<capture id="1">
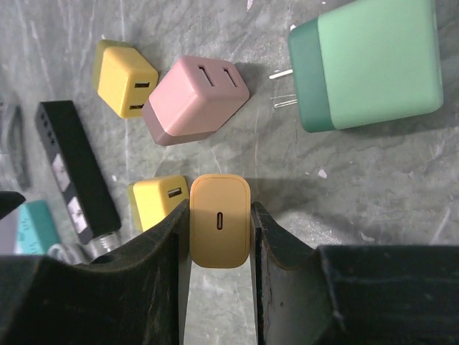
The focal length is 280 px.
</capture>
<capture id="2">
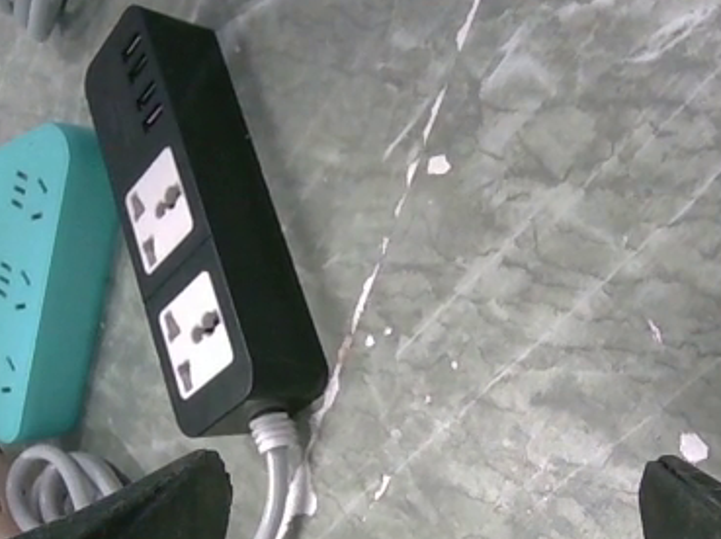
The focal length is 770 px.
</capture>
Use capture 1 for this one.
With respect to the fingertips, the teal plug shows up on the right side of the frame.
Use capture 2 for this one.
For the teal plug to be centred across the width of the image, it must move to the right.
